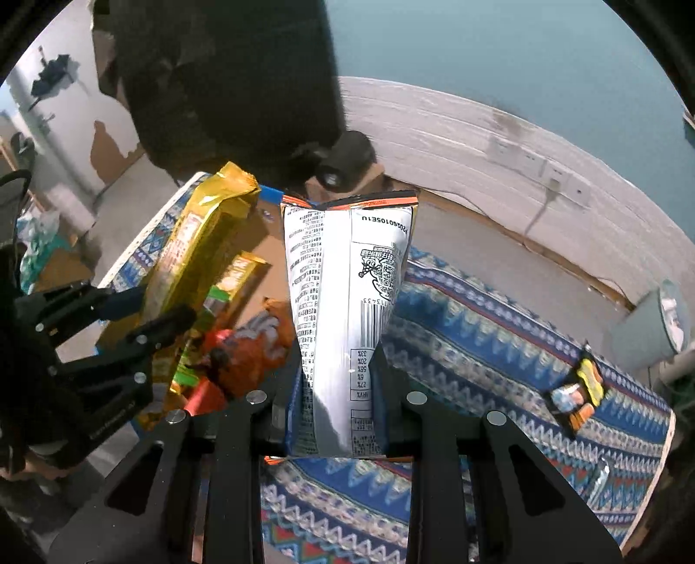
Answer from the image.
In three-dimensional space, how far apart are pixel (198, 348) and the patterned blue cloth near (478, 330)?
=> 33.9 cm.
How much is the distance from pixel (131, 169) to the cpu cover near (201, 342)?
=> Not in the image.
what depth is the orange-and-white chip bag near (348, 282) at
=> 11.2 cm.
